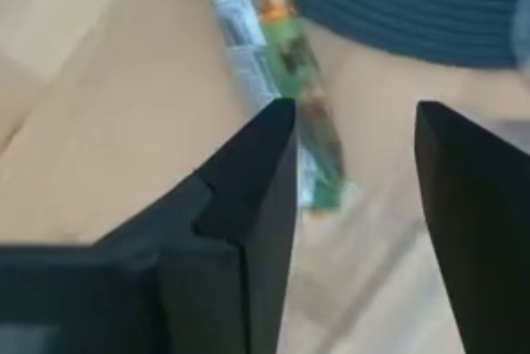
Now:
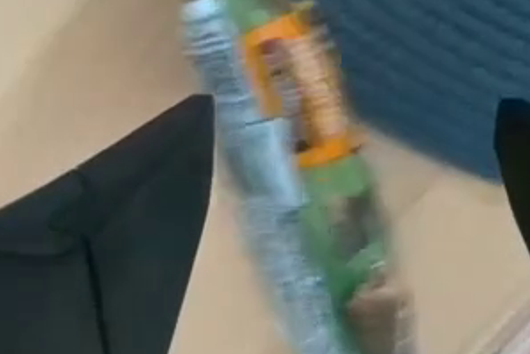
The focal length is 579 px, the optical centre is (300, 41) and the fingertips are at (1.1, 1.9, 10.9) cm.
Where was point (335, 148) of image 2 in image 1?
[279, 11]
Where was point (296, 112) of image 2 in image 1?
out of view
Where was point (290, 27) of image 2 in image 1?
out of view
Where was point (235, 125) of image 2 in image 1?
[227, 0]
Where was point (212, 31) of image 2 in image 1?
out of view
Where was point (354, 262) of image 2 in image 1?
[296, 75]
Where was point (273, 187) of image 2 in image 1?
[248, 33]
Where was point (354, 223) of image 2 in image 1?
[294, 53]
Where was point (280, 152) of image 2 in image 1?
[251, 17]
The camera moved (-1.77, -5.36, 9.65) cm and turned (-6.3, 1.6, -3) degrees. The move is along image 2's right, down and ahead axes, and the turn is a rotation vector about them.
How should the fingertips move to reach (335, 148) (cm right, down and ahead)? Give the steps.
Match in image 1: (279, 11)
Lens distortion: small
Without the rotation = (279, 11) rotated by (6.3, -1.6, 3) degrees = (266, -55)
Parallax in y = -55 - 148 = -203 px
Pixels from centre = -55 - 41 = -96 px
Depth = (focal length × move down - pixels from centre × move ahead) / parallax = (579 × (-5.36) - (-96) × 9.65) / (-203) = (-3103.44 - (-926.4)) / (-203) = -2177.04 / (-203) = 10.7 cm
Right of the camera = (x - centre x) × depth / focal length = (335 - 300) × 10.7 / 579 = 0.6 cm
Down from the camera = (y - centre y) × depth / focal length = (148 - 41) × 10.7 / 579 = 2.0 cm
Offset = (right, down, depth) - fingertips = (0.6, 2.0, 10.7) - (1.1, 1.9, 10.9) = (-0.5, 0.1, -0.2) cm
If I closed now, would that point be between the fingertips? yes
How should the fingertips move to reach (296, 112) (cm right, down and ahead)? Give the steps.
Match in image 1: out of view, so can't triangulate
Depth ≈ 10.5 cm
Right of the camera = (x - centre x) × depth / focal length = (296 - 300) × 10.5 / 579 = -0.1 cm
Down from the camera = (y - centre y) × depth / focal length = (112 - 41) × 10.5 / 579 = 1.3 cm
Offset = (right, down, depth) - fingertips = (-0.1, 1.3, 10.5) - (1.1, 1.9, 10.9) = (-1.2, -0.6, -0.4) cm
If I closed now, would that point be between the fingertips? yes
